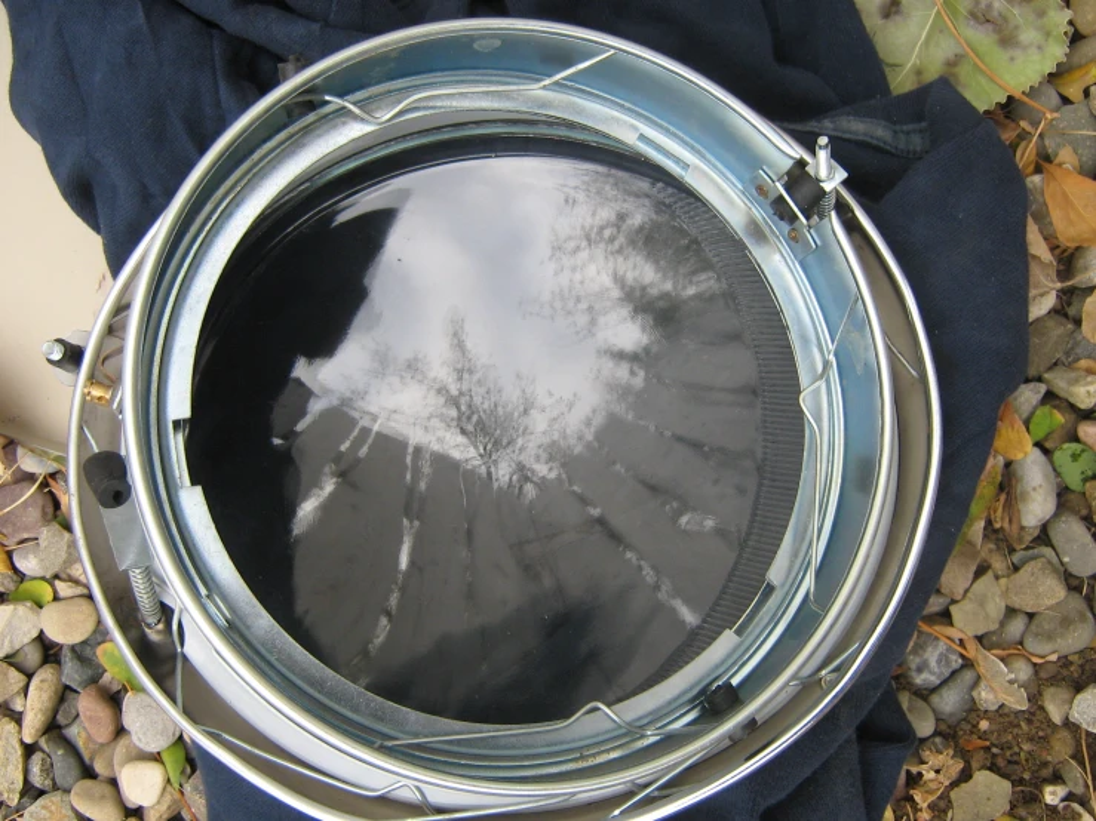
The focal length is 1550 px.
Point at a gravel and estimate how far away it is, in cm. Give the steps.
Location: (42, 703)
Edge pixels: (28, 743), (54, 664)
Size in the image = sqrt((54 - 28)^2 + (743 - 664)^2) = 83 px
Actual size: about 3.8 cm
Distance = focal length * actual size / size in the image = 1550 * 3.8 / 83 = 71.0 cm
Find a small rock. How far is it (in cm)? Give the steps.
Location: (1034, 488)
Edge pixels: (1031, 449), (1037, 526)
Size in the image = sqrt((1037 - 1031)^2 + (526 - 449)^2) = 77 px
Actual size: about 3.4 cm
Distance = focal length * actual size / size in the image = 1550 * 3.4 / 77 = 68.4 cm
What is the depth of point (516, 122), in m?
0.553
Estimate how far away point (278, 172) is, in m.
0.531
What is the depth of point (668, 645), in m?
0.550
